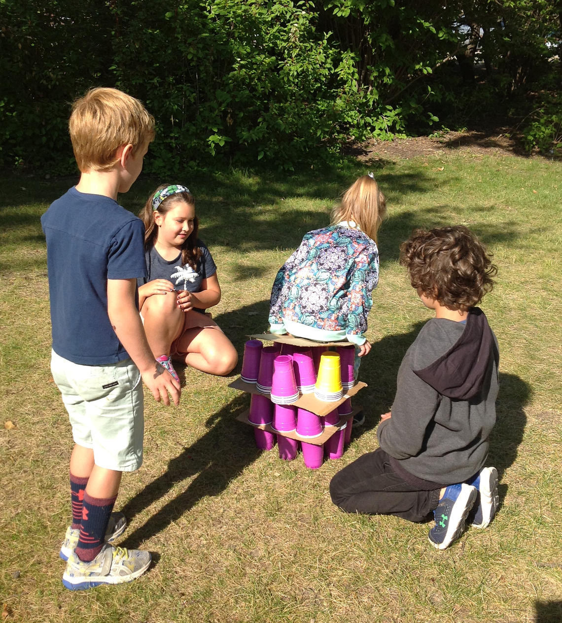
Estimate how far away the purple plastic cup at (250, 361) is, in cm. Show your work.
Endpoints: (254, 339), (248, 383)
Physical span ~ 25.4 cm
Span in the image = sqrt((254 - 248)**2 + (383 - 339)**2) = 44 px
Focal length ~ 580 px
Distance = focal length * physical span / span in the image = 580 * 25.4 / 44 = 334.8 cm
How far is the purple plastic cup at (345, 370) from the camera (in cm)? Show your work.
Endpoints: (345, 346), (350, 388)
Physical span ~ 24.0 cm
Span in the image = sqrt((350 - 345)**2 + (388 - 346)**2) = 42 px
Distance = focal length * physical span / span in the image = 580 * 24.0 / 42 = 331.4 cm
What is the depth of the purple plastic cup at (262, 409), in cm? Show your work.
Endpoints: (260, 394), (260, 425)
Physical span ~ 17.2 cm
Span in the image = 425 - 394 = 31 px
Distance = focal length * physical span / span in the image = 580 * 17.2 / 31 = 321.8 cm
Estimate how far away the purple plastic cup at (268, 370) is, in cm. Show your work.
Endpoints: (272, 346), (261, 392)
Physical span ~ 26.3 cm
Span in the image = sqrt((272 - 261)**2 + (392 - 346)**2) = 47 px
Distance = focal length * physical span / span in the image = 580 * 26.3 / 47 = 324.6 cm
